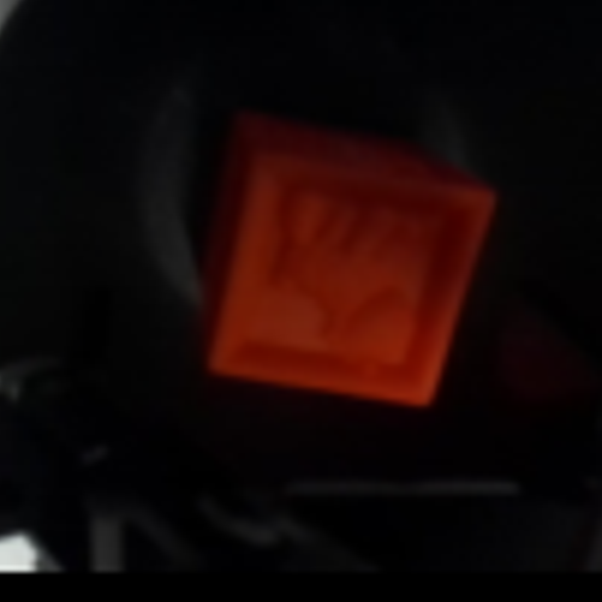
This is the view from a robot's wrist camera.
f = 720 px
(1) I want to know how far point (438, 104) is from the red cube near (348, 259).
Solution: around 6.7 centimeters
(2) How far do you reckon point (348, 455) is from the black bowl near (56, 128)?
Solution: around 11.5 centimeters
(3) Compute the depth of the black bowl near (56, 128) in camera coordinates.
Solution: around 17.3 centimeters
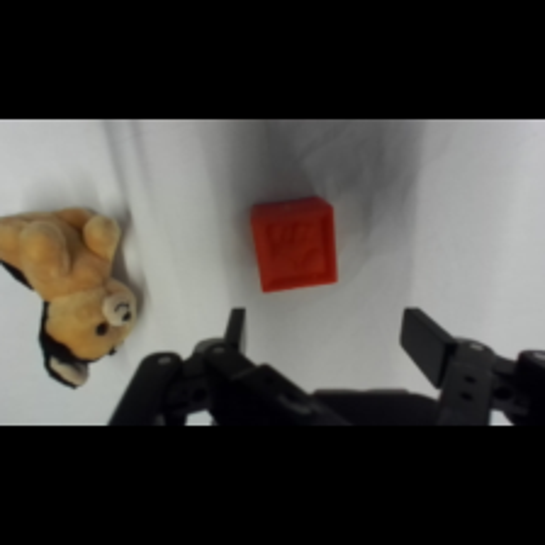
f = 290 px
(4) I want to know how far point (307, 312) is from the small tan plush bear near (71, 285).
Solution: around 18.8 centimeters
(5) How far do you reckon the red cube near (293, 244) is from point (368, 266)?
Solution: around 9.1 centimeters
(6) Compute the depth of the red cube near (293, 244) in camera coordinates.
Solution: around 20.1 centimeters
